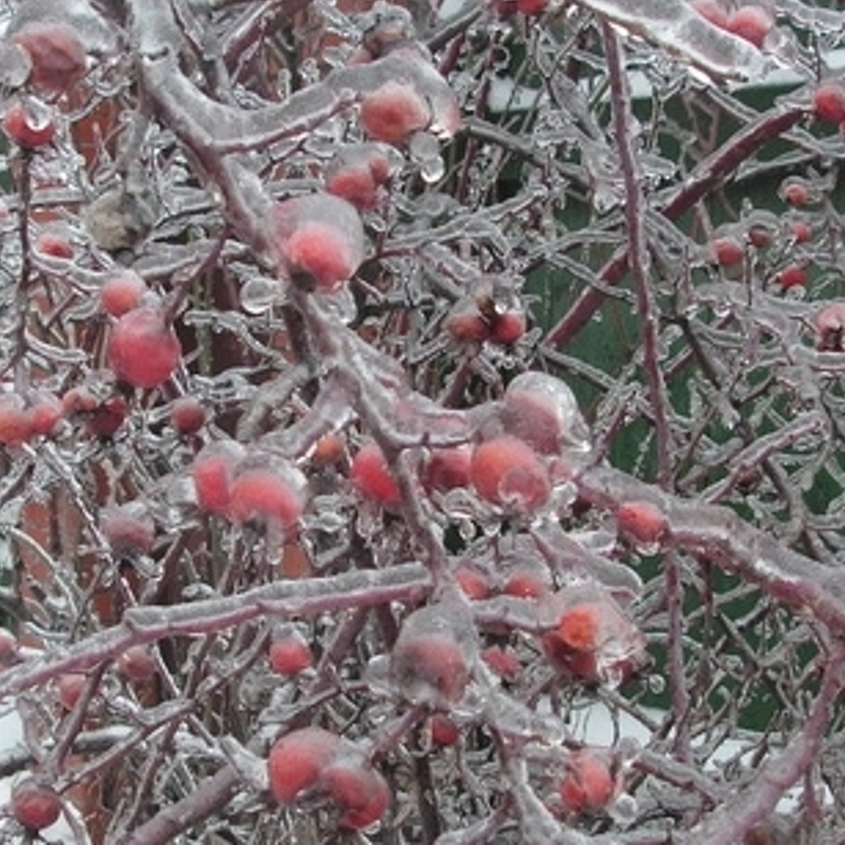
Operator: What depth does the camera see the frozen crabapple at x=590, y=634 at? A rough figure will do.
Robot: 0.53 m
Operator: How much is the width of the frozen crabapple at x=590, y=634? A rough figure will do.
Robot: 0.02 m
